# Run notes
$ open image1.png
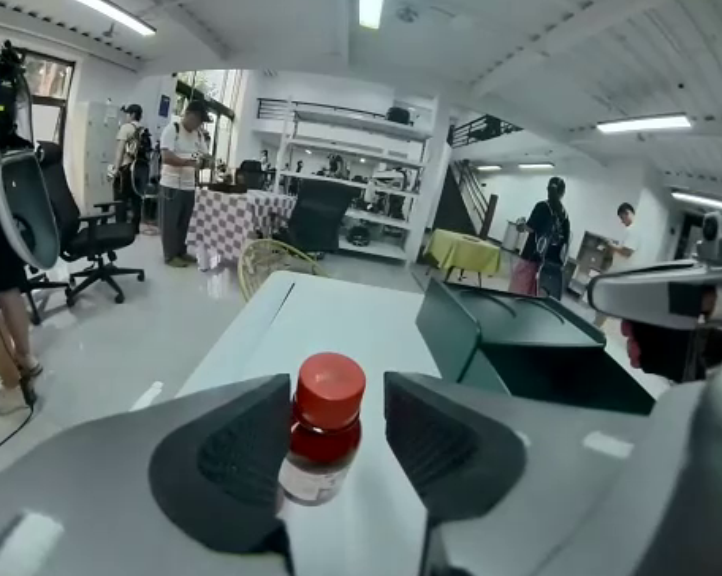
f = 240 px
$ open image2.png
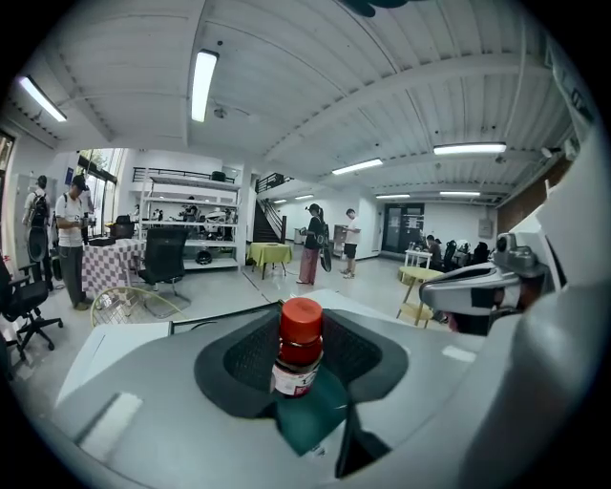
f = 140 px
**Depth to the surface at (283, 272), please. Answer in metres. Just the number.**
3.40

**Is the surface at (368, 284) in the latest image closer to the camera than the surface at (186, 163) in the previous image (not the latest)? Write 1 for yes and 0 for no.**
0

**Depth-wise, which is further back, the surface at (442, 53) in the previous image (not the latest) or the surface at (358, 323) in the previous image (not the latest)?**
surface at (442, 53) in the previous image (not the latest)

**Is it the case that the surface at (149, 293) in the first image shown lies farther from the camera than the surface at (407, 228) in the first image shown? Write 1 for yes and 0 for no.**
0

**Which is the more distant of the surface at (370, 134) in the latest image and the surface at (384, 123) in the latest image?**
surface at (370, 134) in the latest image

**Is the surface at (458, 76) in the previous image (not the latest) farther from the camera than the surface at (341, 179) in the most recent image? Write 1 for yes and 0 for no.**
0

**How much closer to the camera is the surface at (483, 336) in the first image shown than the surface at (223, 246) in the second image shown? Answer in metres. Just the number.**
3.37

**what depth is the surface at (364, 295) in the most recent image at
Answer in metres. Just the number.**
2.52

